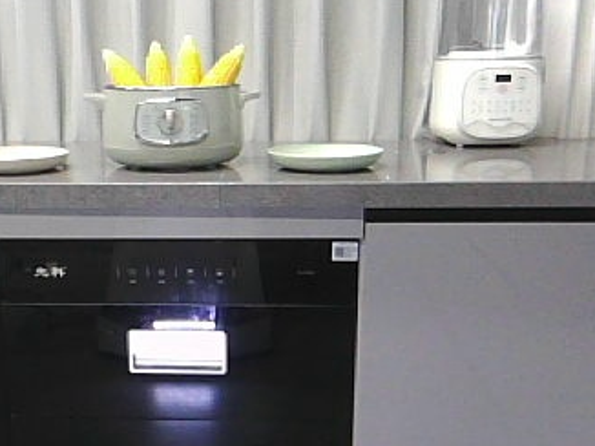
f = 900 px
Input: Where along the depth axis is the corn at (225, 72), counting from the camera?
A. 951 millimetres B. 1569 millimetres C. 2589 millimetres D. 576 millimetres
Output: B. 1569 millimetres
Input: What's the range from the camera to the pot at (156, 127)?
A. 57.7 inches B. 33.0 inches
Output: A. 57.7 inches
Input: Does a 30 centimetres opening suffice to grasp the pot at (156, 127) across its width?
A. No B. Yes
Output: B. Yes
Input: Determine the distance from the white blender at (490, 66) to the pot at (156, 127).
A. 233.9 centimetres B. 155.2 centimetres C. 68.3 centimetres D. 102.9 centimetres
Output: C. 68.3 centimetres
